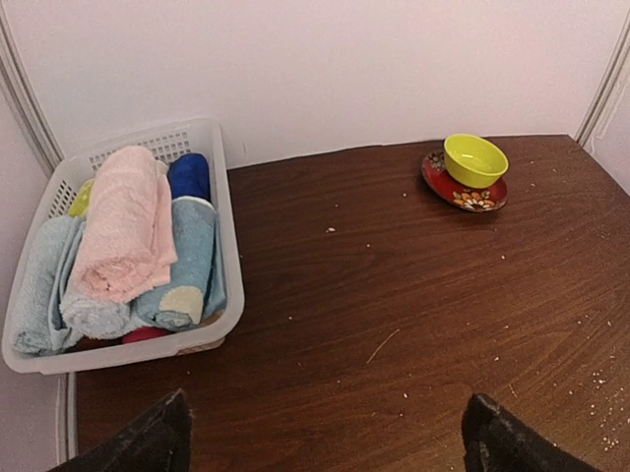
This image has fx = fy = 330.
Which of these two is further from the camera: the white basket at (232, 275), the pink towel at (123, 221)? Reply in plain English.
Out of the white basket at (232, 275) and the pink towel at (123, 221), the one further from the camera is the white basket.
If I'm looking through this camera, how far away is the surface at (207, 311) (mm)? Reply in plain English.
In camera coordinates, the surface at (207, 311) has a depth of 276 millimeters.
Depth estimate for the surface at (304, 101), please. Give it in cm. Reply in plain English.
In this image, the depth of the surface at (304, 101) is roughly 48.4 centimeters.
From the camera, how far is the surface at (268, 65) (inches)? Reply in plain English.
The distance from the camera to the surface at (268, 65) is 16.7 inches.
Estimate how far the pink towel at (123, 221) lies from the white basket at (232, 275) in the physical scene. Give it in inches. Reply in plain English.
The segment joining the white basket at (232, 275) and the pink towel at (123, 221) has a length of 4.0 inches.
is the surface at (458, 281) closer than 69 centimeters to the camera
Yes.
